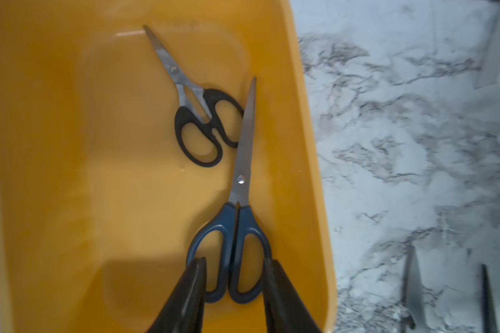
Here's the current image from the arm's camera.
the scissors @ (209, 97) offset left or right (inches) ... left 0.8
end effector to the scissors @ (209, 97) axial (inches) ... 4.5
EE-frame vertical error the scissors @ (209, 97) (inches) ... up 1.9
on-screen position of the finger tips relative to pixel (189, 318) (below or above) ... above
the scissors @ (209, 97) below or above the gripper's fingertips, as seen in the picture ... above
